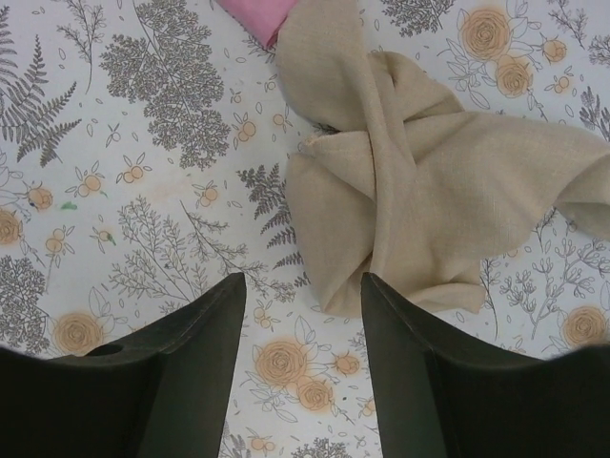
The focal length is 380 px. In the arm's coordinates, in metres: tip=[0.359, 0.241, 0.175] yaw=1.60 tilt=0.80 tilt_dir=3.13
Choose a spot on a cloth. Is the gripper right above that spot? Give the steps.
Cloth: pixel (424, 188)
Going straight down, the gripper lands at: (297, 244)
Offset right in the image ≈ 0.091 m
Offset up in the image ≈ 0.042 m
Image right, in the arm's axes = (cos(yaw), sin(yaw)) = (cos(1.60), sin(1.60)) = (-0.029, 1.000)
Image up, in the arm's axes = (-sin(yaw), cos(yaw)) = (-1.000, -0.029)
Move = offset right · image right + offset up · image up = 0.091 · (-0.029, 1.000) + 0.042 · (-1.000, -0.029) = (-0.045, 0.090) m
New position = tip + move = (0.359, 0.241) + (-0.045, 0.090) = (0.314, 0.331) m
Length of the move = √((-0.045)² + 0.090²) = 0.101 m
Lined up (within 0.02 m)? 0.101 ≥ 0.02, so no
